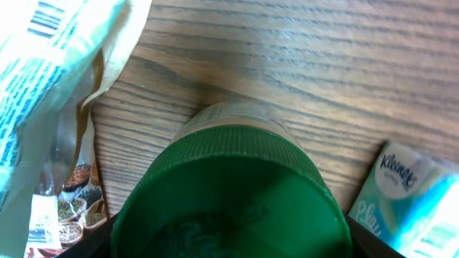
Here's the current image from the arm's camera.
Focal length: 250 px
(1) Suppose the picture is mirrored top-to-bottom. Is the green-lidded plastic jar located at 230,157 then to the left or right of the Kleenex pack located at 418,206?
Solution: left
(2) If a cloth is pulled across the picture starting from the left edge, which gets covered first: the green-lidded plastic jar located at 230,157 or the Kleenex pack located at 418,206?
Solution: the green-lidded plastic jar
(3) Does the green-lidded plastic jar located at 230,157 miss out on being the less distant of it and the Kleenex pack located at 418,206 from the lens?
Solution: no
